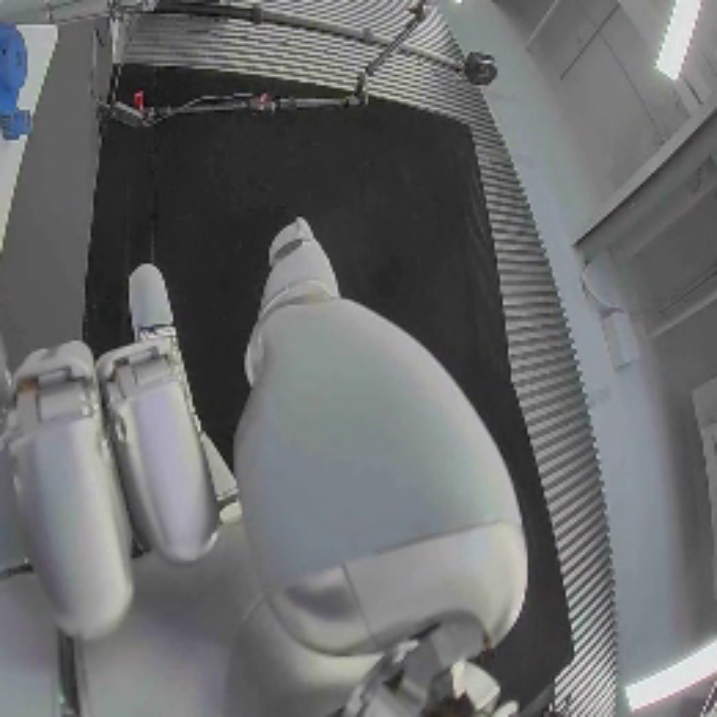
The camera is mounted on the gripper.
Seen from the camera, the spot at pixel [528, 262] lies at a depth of 1.547 m.
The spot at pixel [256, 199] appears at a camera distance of 0.955 m.
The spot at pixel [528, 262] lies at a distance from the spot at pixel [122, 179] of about 1.567 m.
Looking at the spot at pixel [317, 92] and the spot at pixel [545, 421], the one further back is the spot at pixel [545, 421].
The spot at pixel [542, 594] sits 1.173 m from the camera.
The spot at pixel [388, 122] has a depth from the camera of 1.243 m.
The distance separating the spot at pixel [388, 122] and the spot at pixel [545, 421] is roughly 1.066 m.
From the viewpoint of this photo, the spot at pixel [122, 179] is 0.787 m away.
